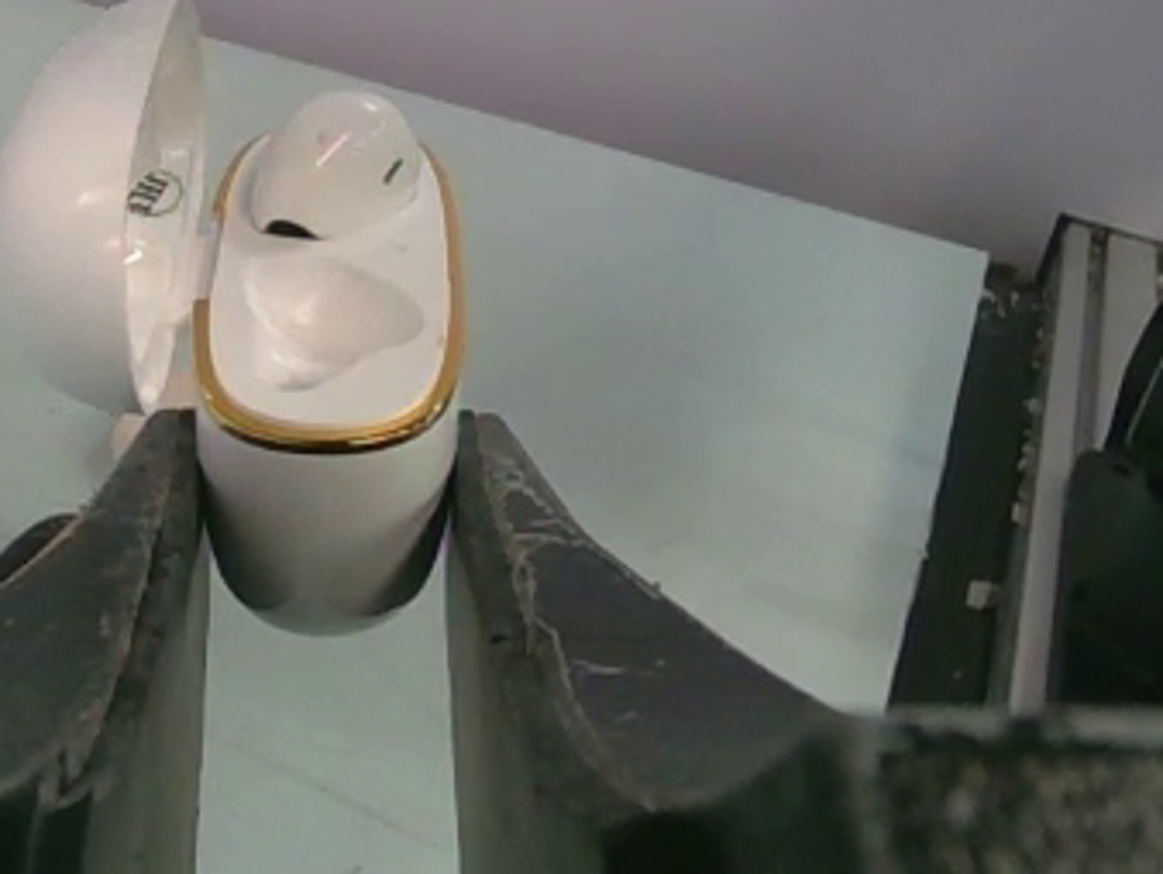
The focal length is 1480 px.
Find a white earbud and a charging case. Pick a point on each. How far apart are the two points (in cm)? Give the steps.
White earbud: at (332, 177), depth ≈ 13.8 cm
Charging case: at (149, 297), depth ≈ 12.0 cm
Gap in the image plane ≈ 1.8 cm
Depth gap = 13.8 - 12.0 = 1.8 cm
Distance = √(gap in the image plane² + depth gap²) = √(1.8² + 1.8²) = 2.5 cm
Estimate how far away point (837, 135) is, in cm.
75.4
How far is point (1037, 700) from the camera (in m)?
0.441
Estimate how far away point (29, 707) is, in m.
0.079
